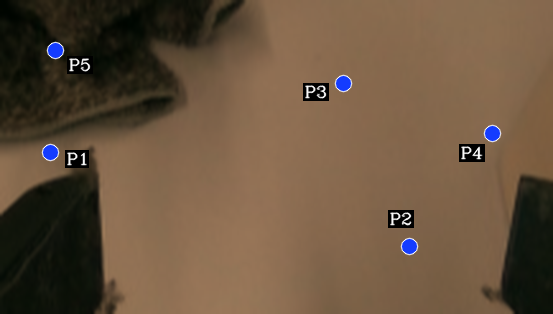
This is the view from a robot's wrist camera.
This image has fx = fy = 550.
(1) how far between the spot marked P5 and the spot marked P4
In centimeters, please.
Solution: 23.7 cm.
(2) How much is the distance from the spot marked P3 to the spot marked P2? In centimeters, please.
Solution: 10.1 cm.
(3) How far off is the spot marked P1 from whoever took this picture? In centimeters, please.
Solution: 29.8 cm.
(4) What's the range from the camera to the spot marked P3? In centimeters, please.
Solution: 31.9 cm.
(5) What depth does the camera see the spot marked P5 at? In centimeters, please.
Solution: 28.7 cm.
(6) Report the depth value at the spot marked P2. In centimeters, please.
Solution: 27.1 cm.
